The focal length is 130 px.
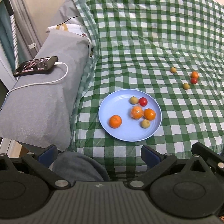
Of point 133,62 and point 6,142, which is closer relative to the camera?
point 133,62

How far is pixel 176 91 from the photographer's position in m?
0.471

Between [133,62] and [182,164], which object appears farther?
[133,62]

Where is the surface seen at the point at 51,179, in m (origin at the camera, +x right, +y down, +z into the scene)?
(-0.033, 0.037, 0.058)

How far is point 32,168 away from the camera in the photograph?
0.064 metres

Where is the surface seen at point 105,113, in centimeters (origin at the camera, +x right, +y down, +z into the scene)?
(-1.9, 0.4, 40.7)

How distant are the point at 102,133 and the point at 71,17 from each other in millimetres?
627

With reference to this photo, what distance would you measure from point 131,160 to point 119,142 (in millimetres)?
63

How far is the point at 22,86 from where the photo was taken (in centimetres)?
28.5

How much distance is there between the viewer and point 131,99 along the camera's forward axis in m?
0.432

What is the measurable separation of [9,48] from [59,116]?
2.533 ft

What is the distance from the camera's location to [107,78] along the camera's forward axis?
517 mm

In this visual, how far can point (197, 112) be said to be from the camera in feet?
1.311

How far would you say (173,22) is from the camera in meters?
0.542

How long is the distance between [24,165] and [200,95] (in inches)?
23.39

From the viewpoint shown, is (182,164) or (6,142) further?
(6,142)

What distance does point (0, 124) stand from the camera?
0.217 metres
